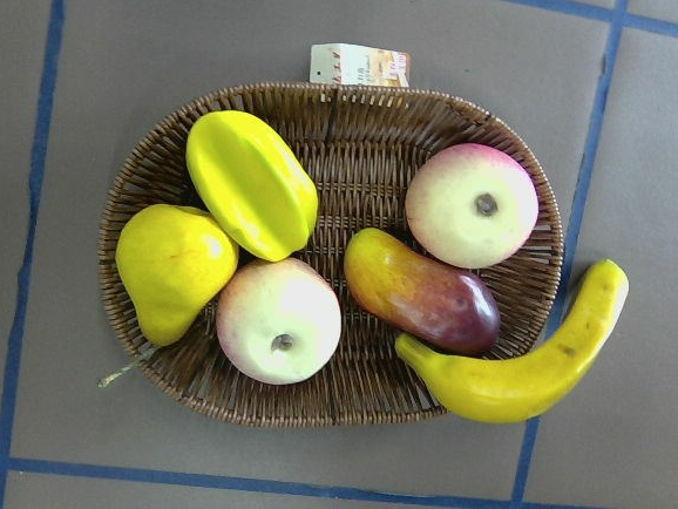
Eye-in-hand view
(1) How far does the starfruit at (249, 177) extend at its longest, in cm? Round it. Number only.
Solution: 10
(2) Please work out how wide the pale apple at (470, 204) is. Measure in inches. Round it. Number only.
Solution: 3
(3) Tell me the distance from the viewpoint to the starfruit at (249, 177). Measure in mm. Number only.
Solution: 323
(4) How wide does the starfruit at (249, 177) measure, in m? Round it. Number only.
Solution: 0.06
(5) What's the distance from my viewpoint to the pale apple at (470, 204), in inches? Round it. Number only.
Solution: 13
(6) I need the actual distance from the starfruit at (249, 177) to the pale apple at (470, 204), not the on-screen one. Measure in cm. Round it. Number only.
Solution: 14
